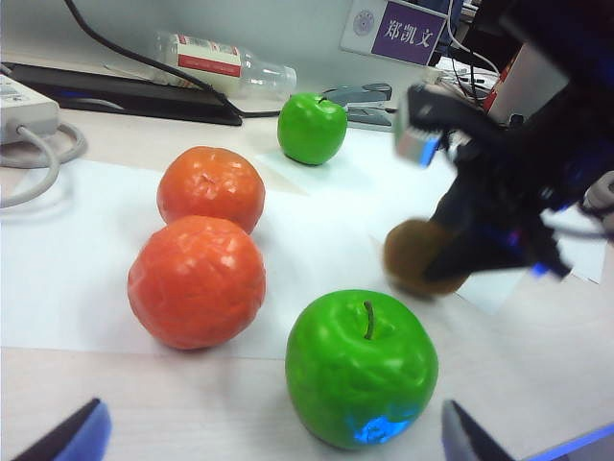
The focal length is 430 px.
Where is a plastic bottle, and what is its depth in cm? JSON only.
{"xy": [225, 65], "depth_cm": 58.3}
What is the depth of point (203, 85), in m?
0.578
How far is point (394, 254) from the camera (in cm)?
33.8
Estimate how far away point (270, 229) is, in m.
0.388
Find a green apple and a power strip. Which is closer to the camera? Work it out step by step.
Green apple: pixel (361, 370), depth ≈ 20.3 cm
Power strip: pixel (24, 96), depth ≈ 36.9 cm
Depths: 20.3 < 36.9
Closer to the camera: green apple
